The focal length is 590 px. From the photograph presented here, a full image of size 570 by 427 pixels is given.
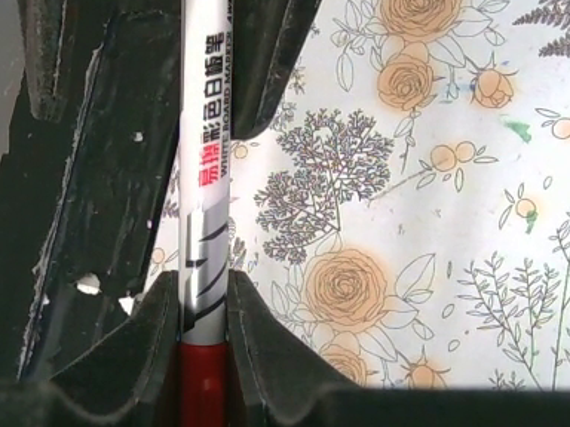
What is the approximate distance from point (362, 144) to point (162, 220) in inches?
4.53

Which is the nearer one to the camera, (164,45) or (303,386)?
(303,386)

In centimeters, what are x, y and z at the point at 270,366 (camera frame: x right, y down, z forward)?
(-0.2, 2.3, 8.8)

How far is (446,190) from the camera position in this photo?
283 mm

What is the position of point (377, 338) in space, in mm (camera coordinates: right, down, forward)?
(43, 59, 282)

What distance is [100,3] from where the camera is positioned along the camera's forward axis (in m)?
0.352

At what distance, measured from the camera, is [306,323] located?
292 millimetres

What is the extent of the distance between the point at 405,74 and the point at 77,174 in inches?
7.65

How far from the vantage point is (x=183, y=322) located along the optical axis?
11.5cm

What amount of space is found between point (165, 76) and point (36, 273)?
141 mm

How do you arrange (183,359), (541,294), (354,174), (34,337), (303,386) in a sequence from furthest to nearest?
(34,337), (354,174), (541,294), (183,359), (303,386)

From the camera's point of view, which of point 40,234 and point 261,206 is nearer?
point 261,206

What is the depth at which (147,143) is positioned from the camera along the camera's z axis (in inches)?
13.05

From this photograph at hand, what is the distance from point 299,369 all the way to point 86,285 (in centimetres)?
27.1

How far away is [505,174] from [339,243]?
0.081 m

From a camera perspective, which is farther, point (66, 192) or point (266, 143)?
point (66, 192)

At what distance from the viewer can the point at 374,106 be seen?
11.71 inches

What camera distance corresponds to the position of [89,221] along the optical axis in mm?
335

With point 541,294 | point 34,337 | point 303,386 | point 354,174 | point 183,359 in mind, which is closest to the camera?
point 303,386

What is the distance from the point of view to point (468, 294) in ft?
0.901

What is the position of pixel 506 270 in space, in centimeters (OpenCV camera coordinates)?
(9.7, 2.5, 27.2)

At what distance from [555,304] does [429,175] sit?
77mm

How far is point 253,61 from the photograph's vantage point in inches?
4.40
